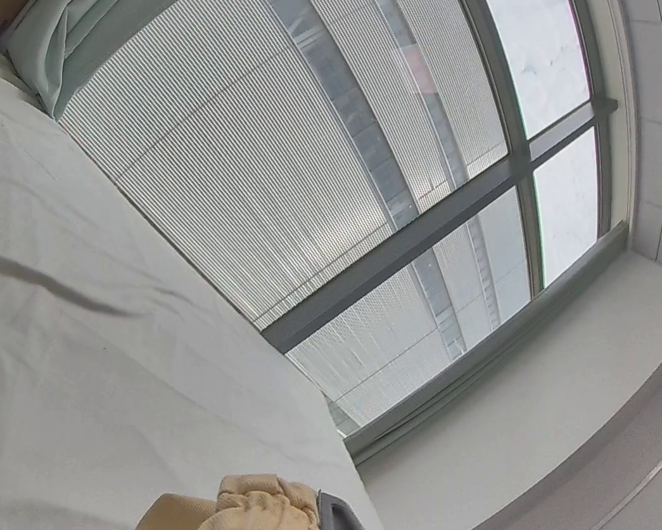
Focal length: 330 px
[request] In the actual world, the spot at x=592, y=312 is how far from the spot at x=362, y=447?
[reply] 1.9 m
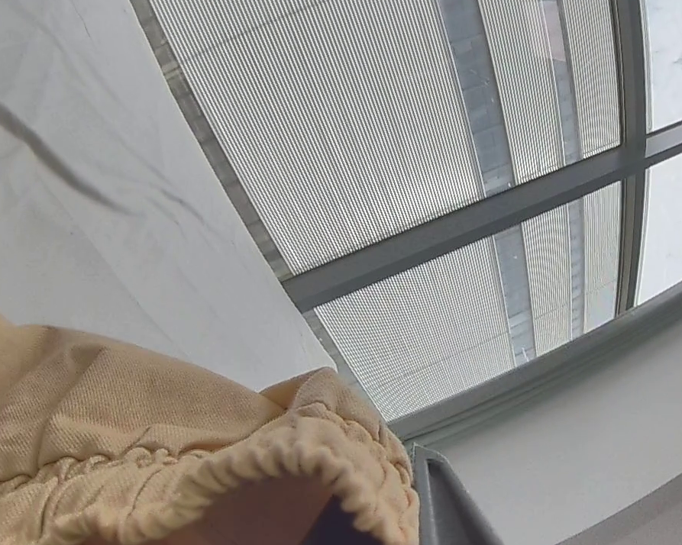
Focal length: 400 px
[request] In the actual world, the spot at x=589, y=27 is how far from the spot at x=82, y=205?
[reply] 1.7 m
